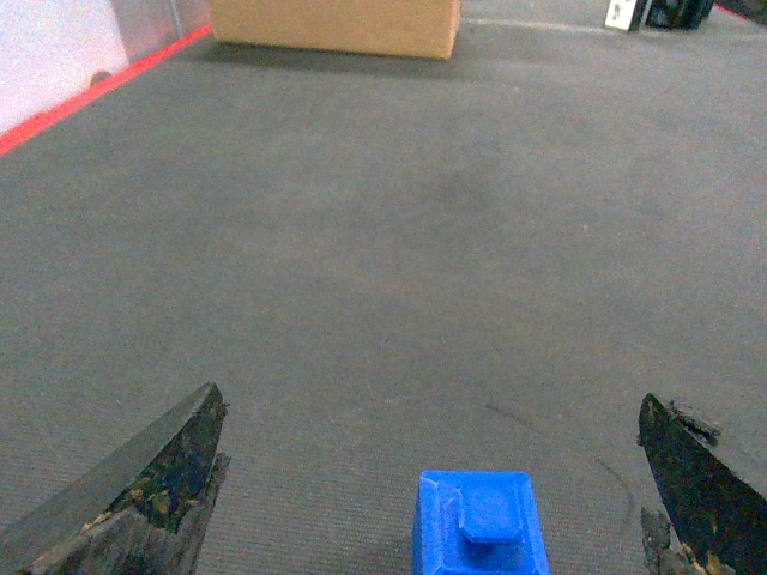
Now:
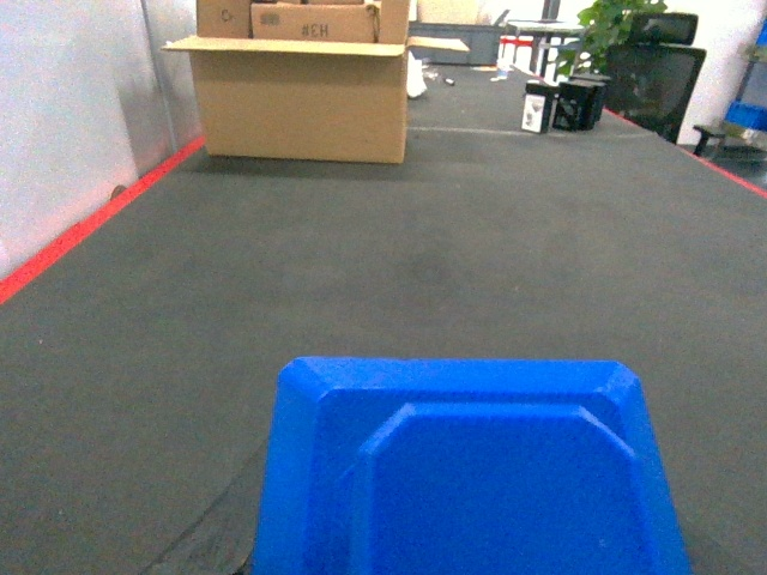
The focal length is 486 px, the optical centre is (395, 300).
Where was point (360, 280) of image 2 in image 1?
[370, 203]
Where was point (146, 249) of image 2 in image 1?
[110, 149]
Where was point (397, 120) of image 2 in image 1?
[445, 2]
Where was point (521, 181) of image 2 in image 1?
[600, 87]
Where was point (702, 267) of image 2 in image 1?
out of view
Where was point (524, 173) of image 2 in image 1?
[604, 77]
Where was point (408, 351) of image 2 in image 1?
[420, 308]
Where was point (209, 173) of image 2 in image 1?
[211, 62]
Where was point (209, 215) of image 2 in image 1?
[197, 110]
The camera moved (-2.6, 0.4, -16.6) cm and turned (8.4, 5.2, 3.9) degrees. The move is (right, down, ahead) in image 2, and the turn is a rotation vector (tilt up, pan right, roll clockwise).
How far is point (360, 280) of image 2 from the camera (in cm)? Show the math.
Same point in image 1: (370, 203)
Lens distortion: small
With the camera's turn undone = (370, 203) rotated by (-8.4, -5.2, -3.9) degrees = (322, 278)
Parallax in x = 322 - 360 = -38 px
Pixels from centre = 322 - 395 = -73 px
Depth = (focal length * move right - pixels from centre * move ahead) / parallax = (486 * (-2.6) - (-73) * (-16.6)) / (-38) = (-1263.6 - 1211.8) / (-38) = -2475.4 / (-38) = 65.1 cm
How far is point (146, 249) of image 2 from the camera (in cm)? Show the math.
Same point in image 1: (110, 149)
Lens distortion: small
With the camera's turn undone = (110, 149) rotated by (-8.4, -5.2, -3.9) degrees = (50, 239)
Parallax in x = 50 - 146 = -96 px
Pixels from centre = 50 - 395 = -345 px
Depth = (focal length * move right - pixels from centre * move ahead) / parallax = (486 * (-2.6) - (-345) * (-16.6)) / (-96) = (-1263.6 - 5727) / (-96) = -6990.6 / (-96) = 72.8 cm
